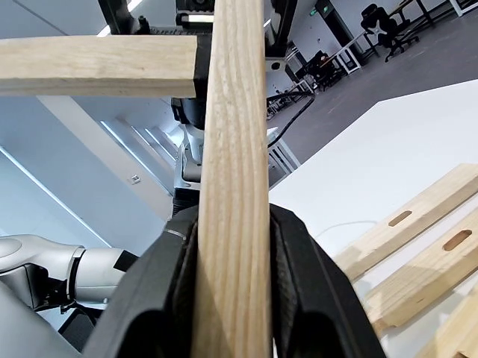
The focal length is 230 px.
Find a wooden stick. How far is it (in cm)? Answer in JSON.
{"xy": [447, 193], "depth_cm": 25.6}
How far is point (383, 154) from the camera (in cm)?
45.5
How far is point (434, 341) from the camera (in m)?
0.160
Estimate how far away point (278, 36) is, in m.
0.141
